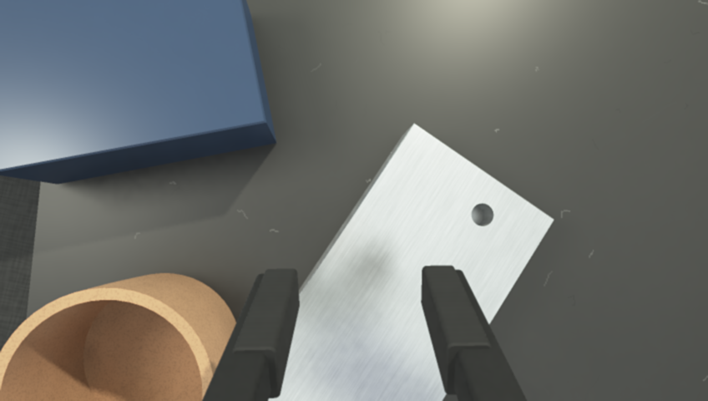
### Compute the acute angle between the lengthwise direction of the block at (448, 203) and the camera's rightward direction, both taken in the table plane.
56°.

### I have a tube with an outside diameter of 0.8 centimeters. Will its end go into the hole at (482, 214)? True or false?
True.

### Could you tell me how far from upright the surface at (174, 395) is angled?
90°.

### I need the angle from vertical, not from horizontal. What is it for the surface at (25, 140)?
90°.

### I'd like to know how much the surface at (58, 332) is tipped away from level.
89°.

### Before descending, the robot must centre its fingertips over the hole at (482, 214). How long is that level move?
7.6 centimeters.

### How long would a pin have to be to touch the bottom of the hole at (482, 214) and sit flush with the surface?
1.5 centimeters.

